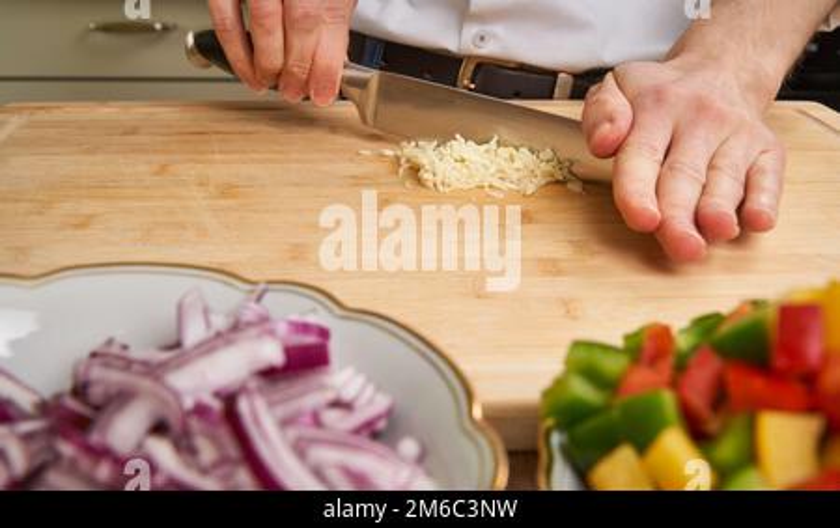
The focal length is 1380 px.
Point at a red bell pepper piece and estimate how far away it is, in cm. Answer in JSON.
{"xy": [764, 390], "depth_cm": 51.7}
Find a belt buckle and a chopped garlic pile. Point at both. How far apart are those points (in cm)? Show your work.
Belt buckle: pixel (478, 60), depth ≈ 105.9 cm
Chopped garlic pile: pixel (482, 166), depth ≈ 86.3 cm
Difference in the image plane ≈ 9.6 cm
Depth difference = 105.9 − 86.3 = 19.6 cm
Total distance = √(difference in the image plane² + depth difference²) = √(9.6² + 19.6²) = 21.8 cm
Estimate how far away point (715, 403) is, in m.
0.531
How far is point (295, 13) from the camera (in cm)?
94.6
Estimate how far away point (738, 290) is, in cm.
73.6
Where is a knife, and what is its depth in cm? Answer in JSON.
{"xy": [441, 112], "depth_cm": 91.0}
